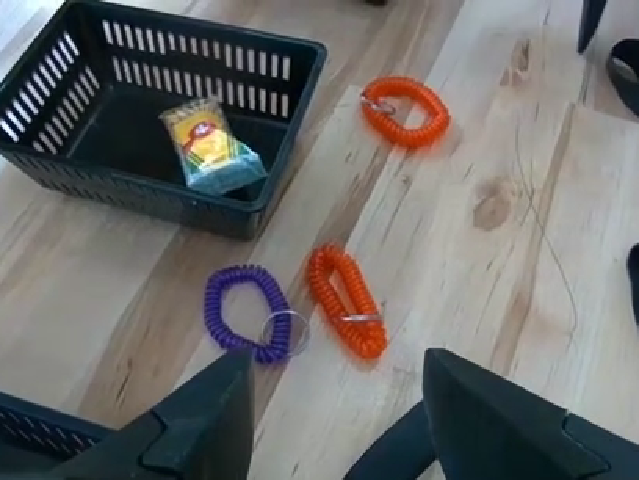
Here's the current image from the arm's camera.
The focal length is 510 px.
**Question:** Counting pixel columns from the left edge, does the purple coil at (248,311) sit in a lower-numbered column than the orange coil at (345,298)?
**Answer:** Yes

**Question:** In a left-right mirrored copy of the photo, which side of the orange coil at (345,298) is the purple coil at (248,311) on, right or left?
**Answer:** Right

